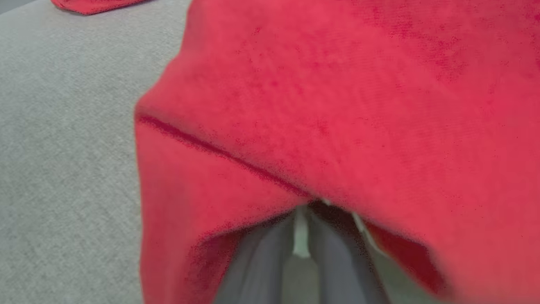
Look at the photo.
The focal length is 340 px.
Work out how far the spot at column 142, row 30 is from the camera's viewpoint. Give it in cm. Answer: It's about 31.6cm away.
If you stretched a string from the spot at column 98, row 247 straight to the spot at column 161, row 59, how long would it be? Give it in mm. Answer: approx 159mm
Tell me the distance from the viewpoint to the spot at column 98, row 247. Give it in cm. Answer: It's about 16.5cm away.
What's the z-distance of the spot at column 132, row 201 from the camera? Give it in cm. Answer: Close to 17.9cm.
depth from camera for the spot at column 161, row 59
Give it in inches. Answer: 10.7in.
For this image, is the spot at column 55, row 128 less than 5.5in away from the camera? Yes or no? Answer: no
